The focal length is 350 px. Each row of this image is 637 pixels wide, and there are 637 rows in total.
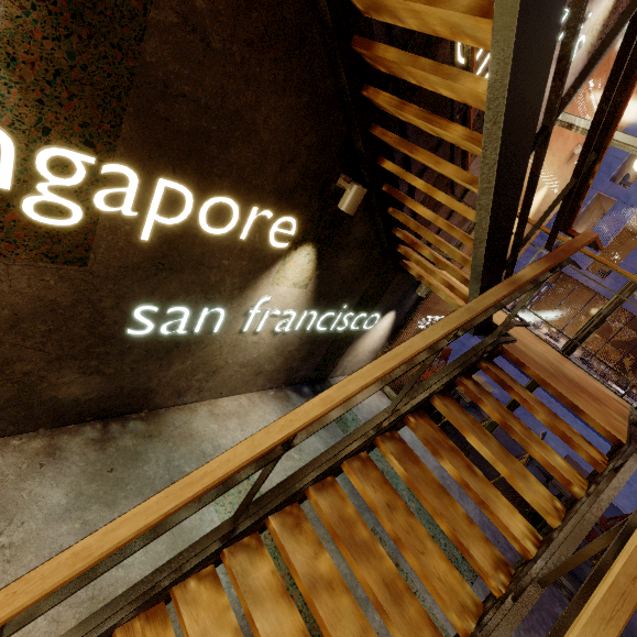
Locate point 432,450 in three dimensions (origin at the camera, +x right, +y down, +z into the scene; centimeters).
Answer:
(83, 95, 253)

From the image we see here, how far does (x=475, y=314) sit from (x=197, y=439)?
9.53ft

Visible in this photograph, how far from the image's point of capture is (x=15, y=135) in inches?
68.0

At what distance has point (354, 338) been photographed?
205 inches

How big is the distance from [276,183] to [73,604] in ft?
10.1

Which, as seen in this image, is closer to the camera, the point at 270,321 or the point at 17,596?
the point at 17,596

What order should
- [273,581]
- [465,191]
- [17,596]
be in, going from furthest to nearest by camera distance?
[465,191], [273,581], [17,596]

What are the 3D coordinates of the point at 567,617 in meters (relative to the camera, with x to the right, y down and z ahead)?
(0.95, 1.14, 1.33)

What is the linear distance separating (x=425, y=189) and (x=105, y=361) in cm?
284

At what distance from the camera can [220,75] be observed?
2.04 m

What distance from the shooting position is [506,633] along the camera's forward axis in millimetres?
1731

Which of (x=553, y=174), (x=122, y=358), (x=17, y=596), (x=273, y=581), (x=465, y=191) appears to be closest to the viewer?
(x=17, y=596)

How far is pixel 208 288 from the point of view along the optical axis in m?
3.01

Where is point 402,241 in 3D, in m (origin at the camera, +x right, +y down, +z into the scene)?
(0.95, -0.86, 3.89)

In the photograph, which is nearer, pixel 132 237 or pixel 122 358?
pixel 132 237

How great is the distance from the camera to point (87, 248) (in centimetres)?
225

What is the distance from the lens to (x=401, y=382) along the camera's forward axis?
664cm

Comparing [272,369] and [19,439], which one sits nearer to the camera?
[19,439]

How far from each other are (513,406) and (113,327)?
4.71m

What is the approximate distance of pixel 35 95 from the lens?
5.49 ft

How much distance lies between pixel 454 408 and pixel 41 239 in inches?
119

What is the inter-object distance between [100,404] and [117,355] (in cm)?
58

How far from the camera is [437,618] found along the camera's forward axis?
10.7ft
